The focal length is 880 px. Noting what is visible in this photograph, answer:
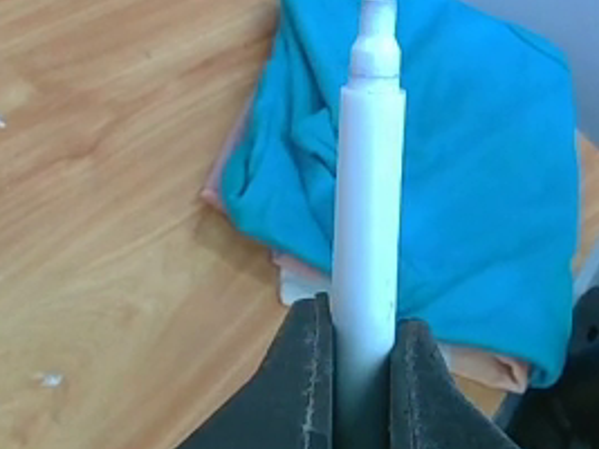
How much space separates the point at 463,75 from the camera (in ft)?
1.92

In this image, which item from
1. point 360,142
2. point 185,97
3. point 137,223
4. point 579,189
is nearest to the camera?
point 360,142

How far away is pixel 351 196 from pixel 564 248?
1.437ft

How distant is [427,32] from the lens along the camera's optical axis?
58.8cm

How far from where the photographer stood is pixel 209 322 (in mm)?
427

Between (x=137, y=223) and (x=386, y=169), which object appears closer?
(x=386, y=169)

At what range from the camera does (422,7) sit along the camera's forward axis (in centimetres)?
59.6

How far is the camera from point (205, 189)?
463mm

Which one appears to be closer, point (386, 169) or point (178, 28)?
point (386, 169)

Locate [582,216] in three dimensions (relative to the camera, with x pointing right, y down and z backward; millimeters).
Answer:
(202, -6, -612)

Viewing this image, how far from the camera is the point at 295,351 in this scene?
11.9 centimetres

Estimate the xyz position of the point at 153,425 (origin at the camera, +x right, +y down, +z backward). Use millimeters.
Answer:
(-62, 86, -383)

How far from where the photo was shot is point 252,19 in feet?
1.88

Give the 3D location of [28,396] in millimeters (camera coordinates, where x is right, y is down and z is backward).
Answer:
(-110, 70, -366)

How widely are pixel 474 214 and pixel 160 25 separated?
0.714ft

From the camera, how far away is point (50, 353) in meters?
0.38

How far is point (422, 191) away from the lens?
0.51 metres

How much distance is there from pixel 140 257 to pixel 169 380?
0.213 ft

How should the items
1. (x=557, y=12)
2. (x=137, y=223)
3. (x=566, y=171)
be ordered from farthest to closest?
(x=557, y=12)
(x=566, y=171)
(x=137, y=223)

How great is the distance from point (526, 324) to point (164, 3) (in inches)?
11.37

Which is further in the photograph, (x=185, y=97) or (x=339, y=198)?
(x=185, y=97)

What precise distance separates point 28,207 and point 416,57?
27.3 cm
